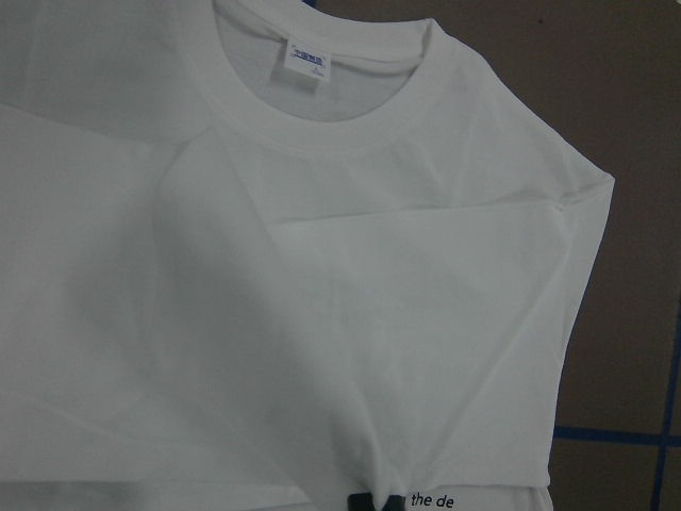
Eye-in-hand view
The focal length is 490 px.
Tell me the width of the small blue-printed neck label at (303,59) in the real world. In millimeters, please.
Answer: Maybe 18 millimeters.
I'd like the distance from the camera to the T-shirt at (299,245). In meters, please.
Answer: It's roughly 0.317 meters from the lens.
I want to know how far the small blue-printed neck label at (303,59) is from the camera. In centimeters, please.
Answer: Approximately 32.0 centimeters.
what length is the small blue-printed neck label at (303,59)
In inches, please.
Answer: close to 1.2 inches
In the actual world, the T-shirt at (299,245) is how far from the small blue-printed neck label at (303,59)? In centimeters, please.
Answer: Estimated: 12.0 centimeters.
